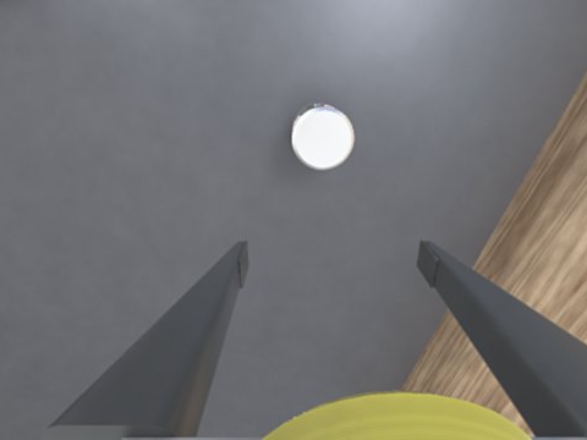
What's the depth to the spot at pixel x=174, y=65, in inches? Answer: The spot at pixel x=174, y=65 has a depth from the camera of 18.2 in.
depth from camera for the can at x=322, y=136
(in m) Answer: The can at x=322, y=136 lies at roughly 0.390 m from the camera.
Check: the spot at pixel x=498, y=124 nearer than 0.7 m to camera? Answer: Yes
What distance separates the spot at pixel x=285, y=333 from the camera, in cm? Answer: The z-distance from the camera to the spot at pixel x=285, y=333 is 64.0 cm.
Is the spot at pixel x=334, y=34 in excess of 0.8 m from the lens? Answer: No
